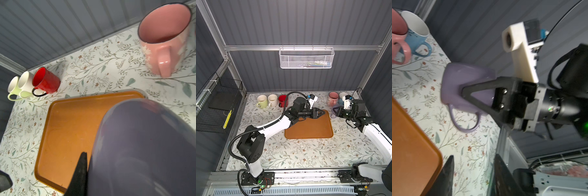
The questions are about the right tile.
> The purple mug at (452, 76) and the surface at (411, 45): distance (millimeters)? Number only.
266
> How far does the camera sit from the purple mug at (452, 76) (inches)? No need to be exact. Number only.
7
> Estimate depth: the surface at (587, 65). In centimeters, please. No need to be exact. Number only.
17
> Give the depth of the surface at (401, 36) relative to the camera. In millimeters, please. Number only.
225
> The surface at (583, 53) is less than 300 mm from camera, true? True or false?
true
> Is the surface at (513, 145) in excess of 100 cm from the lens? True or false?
false
